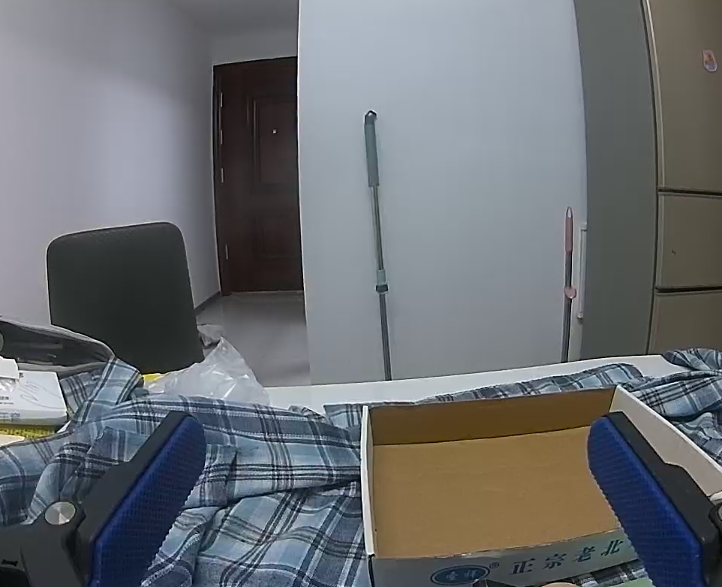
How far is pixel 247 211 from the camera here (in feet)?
13.294

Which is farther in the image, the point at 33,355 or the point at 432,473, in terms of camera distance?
the point at 33,355

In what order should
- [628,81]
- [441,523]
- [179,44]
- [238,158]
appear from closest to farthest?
[441,523], [628,81], [179,44], [238,158]

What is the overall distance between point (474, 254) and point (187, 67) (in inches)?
119.43

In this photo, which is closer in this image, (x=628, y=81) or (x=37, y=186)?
(x=628, y=81)

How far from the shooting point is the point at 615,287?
1217 millimetres

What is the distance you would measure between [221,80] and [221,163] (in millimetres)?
787

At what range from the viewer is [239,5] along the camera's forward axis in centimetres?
300.7

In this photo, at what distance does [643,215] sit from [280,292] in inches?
138.34

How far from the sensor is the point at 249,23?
3464 mm

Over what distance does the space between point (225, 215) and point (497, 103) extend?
320.8cm

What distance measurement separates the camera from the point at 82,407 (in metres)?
0.378

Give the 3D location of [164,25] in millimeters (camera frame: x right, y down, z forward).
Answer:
(-1459, -1903, 2708)

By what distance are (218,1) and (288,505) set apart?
3655 mm

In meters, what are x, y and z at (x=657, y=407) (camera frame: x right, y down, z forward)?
(0.294, 0.118, 0.383)

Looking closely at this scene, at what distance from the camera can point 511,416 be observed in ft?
1.247

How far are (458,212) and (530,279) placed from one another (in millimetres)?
336

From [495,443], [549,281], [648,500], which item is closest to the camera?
[648,500]

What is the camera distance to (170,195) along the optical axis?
10.261 ft

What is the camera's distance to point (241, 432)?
346 millimetres

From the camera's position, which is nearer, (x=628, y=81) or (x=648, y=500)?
(x=648, y=500)

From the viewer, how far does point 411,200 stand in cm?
142.2

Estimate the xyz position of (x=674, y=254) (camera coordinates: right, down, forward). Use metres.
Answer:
(0.770, -0.092, 0.946)
